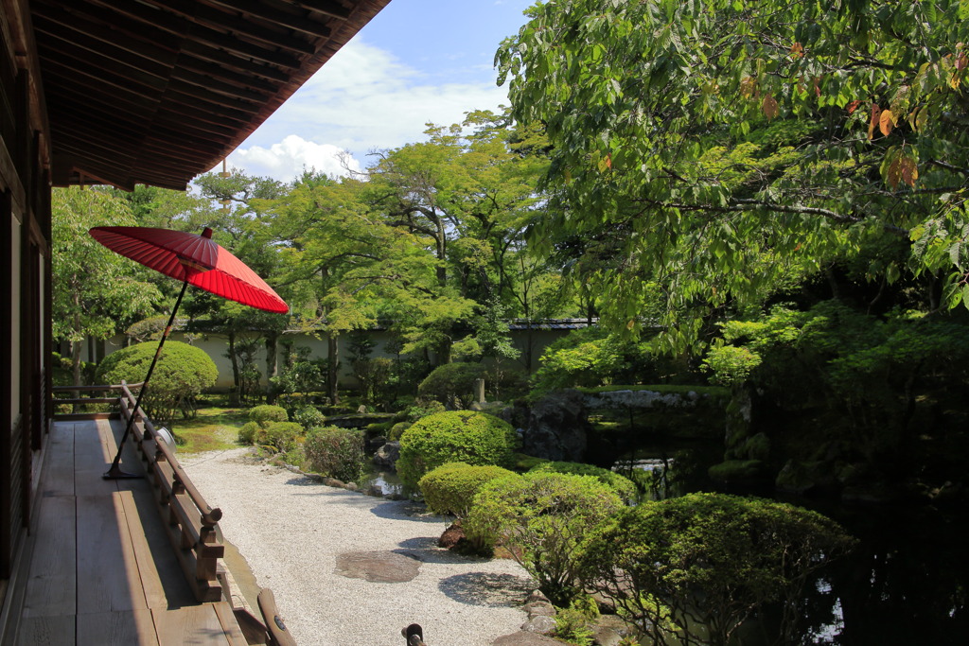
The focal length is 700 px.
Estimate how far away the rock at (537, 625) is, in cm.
617.6
